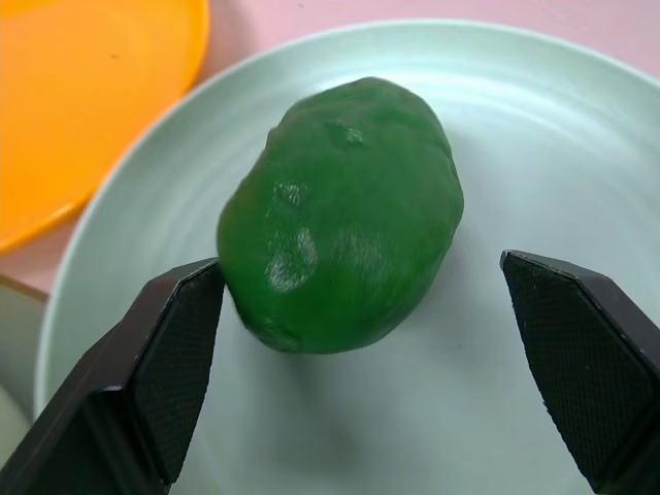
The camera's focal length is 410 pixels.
[INFO] the surface at (196,134)–the dark green fruit at (340,217) distance: 83 mm.
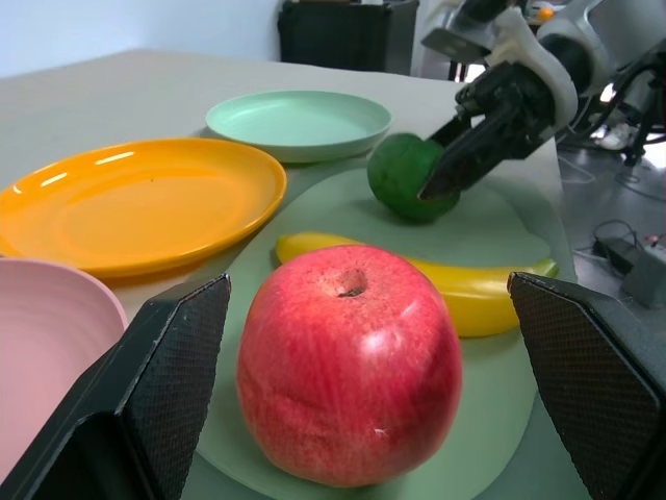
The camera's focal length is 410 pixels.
[INFO] the surface at (32,249)–the shiny apple at (348,374) distance: 231 mm.
